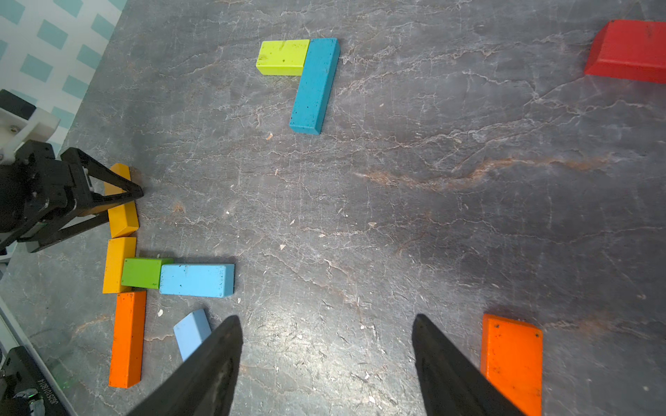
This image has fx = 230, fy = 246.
Relative to the end effector, the lime block @ 282,57 falls on the left.
The TCP, moving up or down in the tool frame to center on the lime block @ 282,57, needs to go 4 in up.
The along-axis distance from the fingertips to the lime block @ 282,57 works out to 9 in.
Looking down the gripper's axis, the fingertips are behind the teal block @ 313,86 by 7 in.
Relative to where the gripper currently aims, the teal block @ 313,86 lies 1 in to the left and 3 in up.
